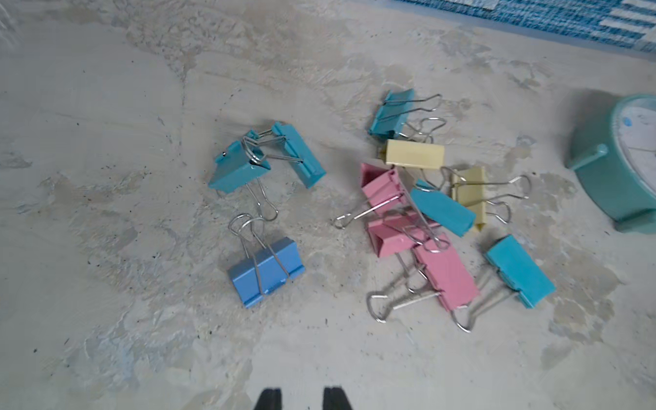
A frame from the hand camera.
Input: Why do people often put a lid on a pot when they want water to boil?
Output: The lid keeps the heat in, so the water boils faster.
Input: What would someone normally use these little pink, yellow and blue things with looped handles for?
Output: Holding sheets of paper together
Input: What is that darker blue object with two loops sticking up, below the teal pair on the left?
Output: It is a binder clip.
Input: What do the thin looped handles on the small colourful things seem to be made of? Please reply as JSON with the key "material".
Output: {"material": "metal"}
Input: What distance separates the spot at (178, 224) from the camera? Roughly is fine. Spell it out.
Output: twenty-four centimetres
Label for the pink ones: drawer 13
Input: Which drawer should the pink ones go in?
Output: Drawer 13
